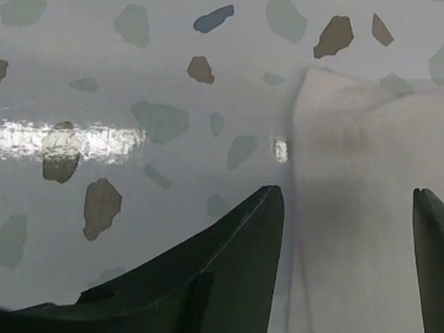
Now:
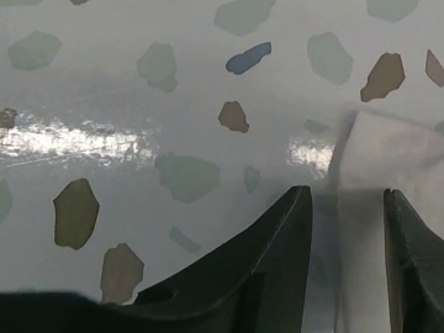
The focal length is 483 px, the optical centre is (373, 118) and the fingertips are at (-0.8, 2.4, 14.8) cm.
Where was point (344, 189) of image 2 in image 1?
[297, 132]
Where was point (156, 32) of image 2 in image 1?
out of view
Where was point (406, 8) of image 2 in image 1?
out of view
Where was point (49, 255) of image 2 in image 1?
[38, 188]
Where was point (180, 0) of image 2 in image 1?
out of view
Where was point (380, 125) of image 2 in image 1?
[329, 78]
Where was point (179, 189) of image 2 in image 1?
[153, 132]
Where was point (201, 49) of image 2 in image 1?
[171, 11]
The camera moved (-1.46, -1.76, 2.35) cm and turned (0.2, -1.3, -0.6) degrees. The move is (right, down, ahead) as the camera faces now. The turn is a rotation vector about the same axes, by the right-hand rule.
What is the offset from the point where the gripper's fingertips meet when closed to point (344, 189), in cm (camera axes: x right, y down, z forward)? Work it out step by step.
Same point in image 1: (297, 132)
Lens distortion: small
Corrected for the turn = (297, 132) rotated by (-0.2, 1.3, 0.6) degrees = (308, 133)
Disparity in y = 133 − 189 = -56 px
Pixels from centre = 133 − 118 = 15 px
Depth = (focal length × move down − pixels from centre × move ahead) / disparity = (483 × (-1.76) − 15 × 2.35) / (-56) = (-850.08 − 35.25) / (-56) = -885.33 / (-56) = 15.8 cm
Right of the camera = (x − centre x) × depth / focal length = (344 − 373) × 15.8 / 483 = -0.9 cm
Down from the camera = (y − centre y) × depth / focal length = (189 − 118) × 15.8 / 483 = 2.3 cm
From the fingertips = (right, down, depth) − fingertips = (-0.9, 2.3, 15.8) − (-0.8, 2.4, 14.8) = (-0.1, -0.1, 1.0) cm
Would closing now pinch that exact spot? maybe
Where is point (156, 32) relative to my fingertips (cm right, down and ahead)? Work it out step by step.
Same point in image 1: out of view, so can't triangulate
Estimated depth ≈ 15.1 cm
Right of the camera = (x − centre x) × depth / focal length = (156 − 373) × 15.1 / 483 = -6.8 cm
Down from the camera = (y − centre y) × depth / focal length = (32 − 118) × 15.1 / 483 = -2.7 cm
From the fingertips = (right, down, depth) − fingertips = (-6.8, -2.7, 15.1) − (-0.8, 2.4, 14.8) = (-6.0, -5.1, 0.3) cm
Would closing now pinch that exact spot? no
